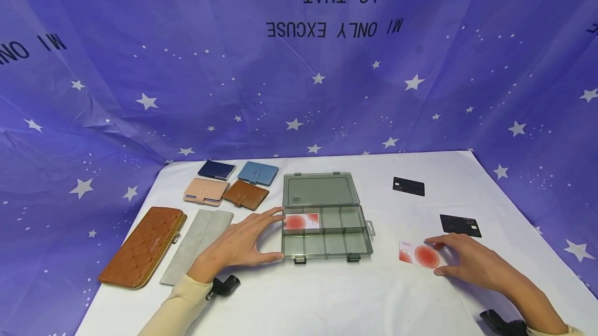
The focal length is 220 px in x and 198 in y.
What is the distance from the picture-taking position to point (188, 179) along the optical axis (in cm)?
64.0

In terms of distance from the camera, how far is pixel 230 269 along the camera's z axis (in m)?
0.471

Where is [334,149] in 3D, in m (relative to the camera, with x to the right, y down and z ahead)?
(0.111, -0.069, 0.705)

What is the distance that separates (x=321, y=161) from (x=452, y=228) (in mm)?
396

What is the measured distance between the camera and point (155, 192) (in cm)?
62.0

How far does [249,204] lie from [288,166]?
182 millimetres

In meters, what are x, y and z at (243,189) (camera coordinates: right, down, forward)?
(-0.158, 0.066, 0.607)

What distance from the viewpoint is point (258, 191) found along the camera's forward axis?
23.84 inches

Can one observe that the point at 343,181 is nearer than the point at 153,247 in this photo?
No

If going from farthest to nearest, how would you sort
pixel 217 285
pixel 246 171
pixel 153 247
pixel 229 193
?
pixel 246 171 → pixel 229 193 → pixel 153 247 → pixel 217 285

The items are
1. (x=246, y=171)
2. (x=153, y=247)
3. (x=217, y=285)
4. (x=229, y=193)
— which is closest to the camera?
(x=217, y=285)

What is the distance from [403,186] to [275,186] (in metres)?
0.364

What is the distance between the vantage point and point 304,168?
26.48 inches

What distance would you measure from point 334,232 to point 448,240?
0.778 feet

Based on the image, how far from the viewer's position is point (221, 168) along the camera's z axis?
26.37 inches

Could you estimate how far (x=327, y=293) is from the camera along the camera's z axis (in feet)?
1.463

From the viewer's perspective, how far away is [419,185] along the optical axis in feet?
2.068

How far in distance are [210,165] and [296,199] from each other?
302mm

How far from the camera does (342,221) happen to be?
55.0 cm

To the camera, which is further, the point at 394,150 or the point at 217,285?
the point at 394,150

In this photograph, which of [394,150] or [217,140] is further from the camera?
[394,150]

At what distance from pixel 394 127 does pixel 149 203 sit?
727 mm

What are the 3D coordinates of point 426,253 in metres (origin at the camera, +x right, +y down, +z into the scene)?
(0.287, 0.214, 0.497)
